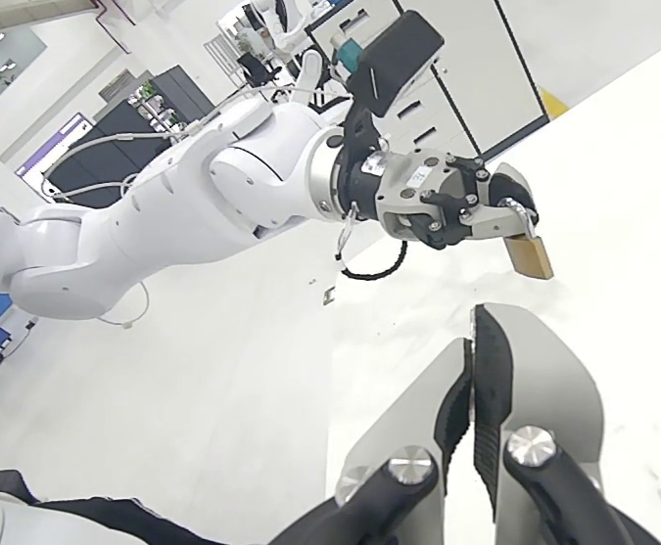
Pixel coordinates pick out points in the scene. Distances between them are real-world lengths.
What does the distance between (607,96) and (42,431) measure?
148.04 inches

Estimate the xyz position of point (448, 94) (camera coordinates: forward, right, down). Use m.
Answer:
(1.870, 0.481, -0.705)

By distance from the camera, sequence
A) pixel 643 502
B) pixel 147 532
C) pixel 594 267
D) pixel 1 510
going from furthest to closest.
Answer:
pixel 147 532 → pixel 1 510 → pixel 594 267 → pixel 643 502

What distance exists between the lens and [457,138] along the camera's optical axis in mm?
1939

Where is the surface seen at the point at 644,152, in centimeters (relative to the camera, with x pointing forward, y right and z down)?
(41.1, 30.3, -12.3)

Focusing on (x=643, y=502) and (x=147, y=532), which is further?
(x=147, y=532)

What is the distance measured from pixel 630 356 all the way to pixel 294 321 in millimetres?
2041

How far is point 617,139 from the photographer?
0.456 m

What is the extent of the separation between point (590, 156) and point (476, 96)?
1.550 m

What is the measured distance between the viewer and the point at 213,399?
7.370 ft

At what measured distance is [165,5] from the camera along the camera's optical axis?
589.9 cm

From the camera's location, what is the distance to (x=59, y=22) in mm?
5847

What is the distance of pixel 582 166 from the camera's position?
18.30 inches

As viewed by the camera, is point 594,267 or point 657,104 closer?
point 594,267

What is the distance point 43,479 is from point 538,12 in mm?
4291

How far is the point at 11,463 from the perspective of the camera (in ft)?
10.765

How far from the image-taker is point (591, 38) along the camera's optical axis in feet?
8.186

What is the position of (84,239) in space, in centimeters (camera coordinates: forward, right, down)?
(51.7, -22.5, -3.1)

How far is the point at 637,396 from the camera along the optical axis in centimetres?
25.0

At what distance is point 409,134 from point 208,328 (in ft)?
5.415

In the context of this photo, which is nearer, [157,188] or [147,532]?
[157,188]

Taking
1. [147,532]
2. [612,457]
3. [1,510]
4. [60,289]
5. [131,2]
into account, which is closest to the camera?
[612,457]

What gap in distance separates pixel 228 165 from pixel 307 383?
58.87 inches
